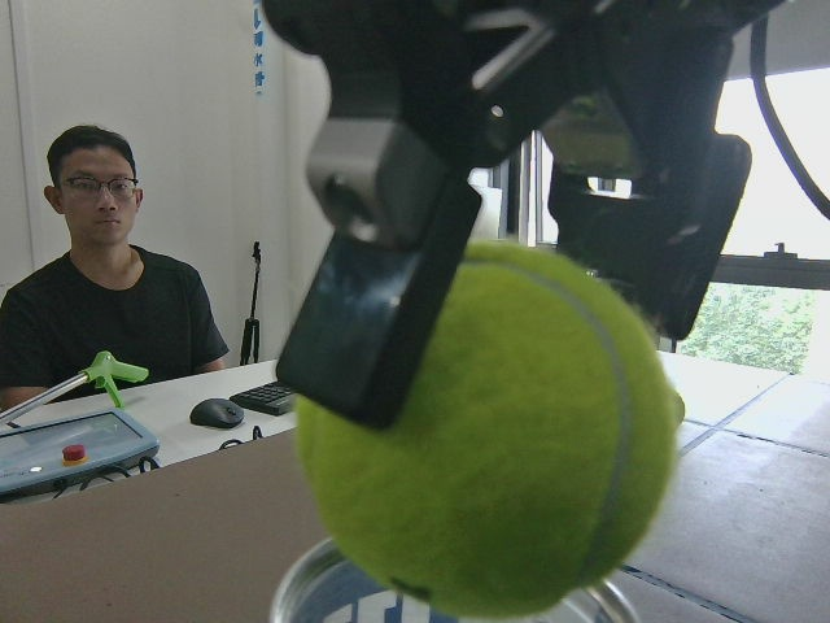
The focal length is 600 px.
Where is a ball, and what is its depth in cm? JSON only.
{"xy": [511, 486], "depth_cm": 10.8}
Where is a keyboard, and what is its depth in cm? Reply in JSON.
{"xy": [272, 399], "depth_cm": 121.4}
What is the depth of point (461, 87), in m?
0.095
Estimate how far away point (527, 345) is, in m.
0.111
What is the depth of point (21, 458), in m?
0.893
